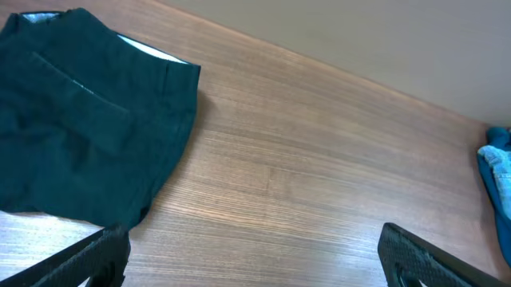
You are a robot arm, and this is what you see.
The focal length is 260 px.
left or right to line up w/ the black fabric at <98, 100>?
Left
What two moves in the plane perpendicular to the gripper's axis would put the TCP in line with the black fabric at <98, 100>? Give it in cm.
Left by 20.7 cm, down by 2.5 cm
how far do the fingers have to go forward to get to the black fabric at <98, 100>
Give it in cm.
~25.7 cm
